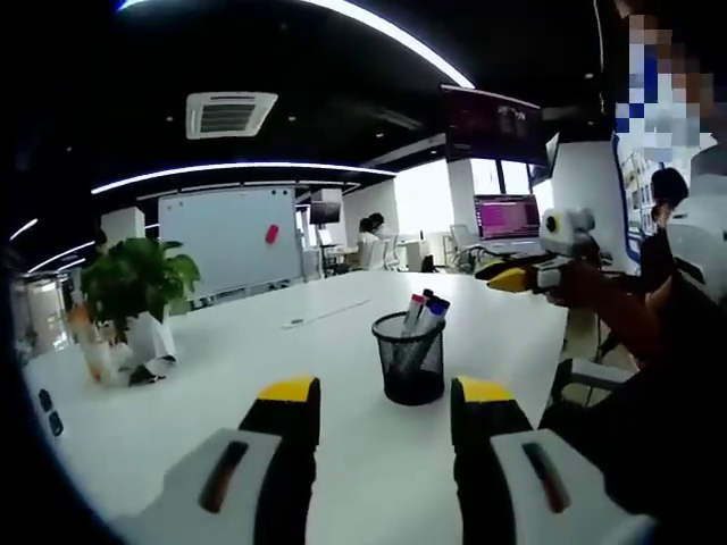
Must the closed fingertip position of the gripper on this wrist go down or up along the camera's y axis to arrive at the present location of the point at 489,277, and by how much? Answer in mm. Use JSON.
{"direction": "up", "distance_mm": 48}

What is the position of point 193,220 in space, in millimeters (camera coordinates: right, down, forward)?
(-1039, -308, 1021)

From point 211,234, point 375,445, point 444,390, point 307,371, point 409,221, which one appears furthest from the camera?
point 409,221

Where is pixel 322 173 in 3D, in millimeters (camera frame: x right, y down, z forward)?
(-1452, -2605, 5580)

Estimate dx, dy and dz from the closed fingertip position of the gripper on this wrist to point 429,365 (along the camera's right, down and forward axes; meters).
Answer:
(0.062, 0.054, 0.139)

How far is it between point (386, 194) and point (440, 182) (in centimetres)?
155.2

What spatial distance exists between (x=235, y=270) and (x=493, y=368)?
1371mm

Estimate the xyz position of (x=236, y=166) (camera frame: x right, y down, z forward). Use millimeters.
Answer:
(-2480, -1908, 3326)

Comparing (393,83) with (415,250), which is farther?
(415,250)

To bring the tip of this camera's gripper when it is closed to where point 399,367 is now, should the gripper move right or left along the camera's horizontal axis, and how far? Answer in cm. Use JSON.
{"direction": "right", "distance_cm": 2.6}

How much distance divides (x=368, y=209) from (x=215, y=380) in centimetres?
653.0

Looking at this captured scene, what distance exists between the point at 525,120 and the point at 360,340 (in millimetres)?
1257

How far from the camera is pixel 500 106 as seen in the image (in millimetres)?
831

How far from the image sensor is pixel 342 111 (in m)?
2.81

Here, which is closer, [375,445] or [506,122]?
[375,445]

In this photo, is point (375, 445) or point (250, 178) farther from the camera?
point (250, 178)

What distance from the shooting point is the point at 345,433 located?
229mm

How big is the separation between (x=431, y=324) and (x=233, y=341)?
52.3cm

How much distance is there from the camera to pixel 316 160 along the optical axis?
4494mm

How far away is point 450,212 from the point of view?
200.39 inches

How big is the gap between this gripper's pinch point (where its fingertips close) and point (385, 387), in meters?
0.20

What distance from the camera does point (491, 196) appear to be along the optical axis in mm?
1029

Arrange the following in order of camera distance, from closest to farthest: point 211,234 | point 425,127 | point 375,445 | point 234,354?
point 375,445 → point 234,354 → point 211,234 → point 425,127

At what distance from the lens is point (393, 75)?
2.09m

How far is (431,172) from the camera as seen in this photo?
17.088 feet

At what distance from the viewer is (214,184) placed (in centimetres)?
387.1

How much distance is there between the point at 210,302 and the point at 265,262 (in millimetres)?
422
